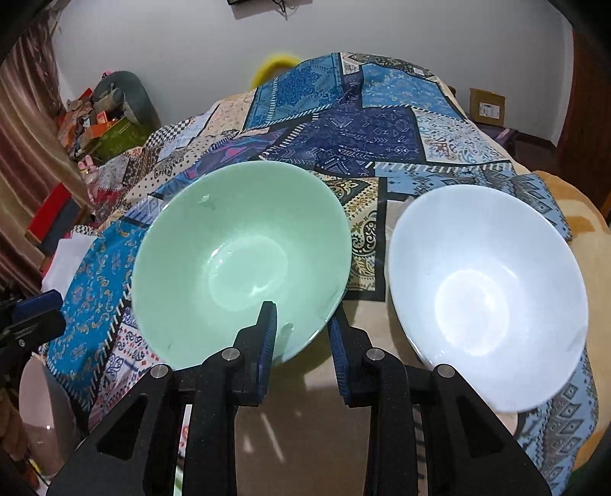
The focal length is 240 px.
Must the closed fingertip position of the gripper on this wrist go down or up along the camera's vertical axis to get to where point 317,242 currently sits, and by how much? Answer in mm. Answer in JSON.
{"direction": "up", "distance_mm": 44}

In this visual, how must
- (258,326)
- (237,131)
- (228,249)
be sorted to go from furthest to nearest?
(237,131) > (228,249) > (258,326)

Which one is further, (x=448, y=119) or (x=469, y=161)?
(x=448, y=119)

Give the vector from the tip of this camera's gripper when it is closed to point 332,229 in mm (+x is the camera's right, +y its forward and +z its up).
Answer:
(18, 2, 50)

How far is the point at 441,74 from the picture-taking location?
0.876m

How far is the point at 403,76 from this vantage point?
1.253 ft

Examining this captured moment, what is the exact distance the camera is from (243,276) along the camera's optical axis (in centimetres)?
17.1

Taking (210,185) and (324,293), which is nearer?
(324,293)

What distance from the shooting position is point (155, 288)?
14.4 centimetres

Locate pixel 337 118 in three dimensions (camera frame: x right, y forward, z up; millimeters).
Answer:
(57, 306, 200)

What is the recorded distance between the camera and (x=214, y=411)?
51mm

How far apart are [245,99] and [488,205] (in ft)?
2.151

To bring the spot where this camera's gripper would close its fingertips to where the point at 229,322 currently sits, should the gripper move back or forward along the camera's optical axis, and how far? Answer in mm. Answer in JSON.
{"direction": "forward", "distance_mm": 25}

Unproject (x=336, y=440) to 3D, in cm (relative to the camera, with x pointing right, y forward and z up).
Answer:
(2.0, 9.7, -10.1)

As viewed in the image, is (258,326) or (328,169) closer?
(258,326)

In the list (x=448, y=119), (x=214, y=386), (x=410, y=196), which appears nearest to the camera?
(x=214, y=386)

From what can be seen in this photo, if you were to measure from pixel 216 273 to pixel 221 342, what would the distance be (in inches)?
2.26

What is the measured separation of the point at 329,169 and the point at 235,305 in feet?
0.605

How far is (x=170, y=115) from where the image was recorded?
49.46 inches

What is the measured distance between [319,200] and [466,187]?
0.105 m

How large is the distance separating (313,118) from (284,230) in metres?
0.353

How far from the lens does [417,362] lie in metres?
0.116

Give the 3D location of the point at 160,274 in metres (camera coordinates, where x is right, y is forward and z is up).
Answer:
(-0.101, 0.152, -0.015)

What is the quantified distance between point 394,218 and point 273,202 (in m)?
0.088

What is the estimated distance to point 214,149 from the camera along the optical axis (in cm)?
41.1

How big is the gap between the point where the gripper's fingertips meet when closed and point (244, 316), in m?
0.047

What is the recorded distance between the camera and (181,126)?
71.0 cm
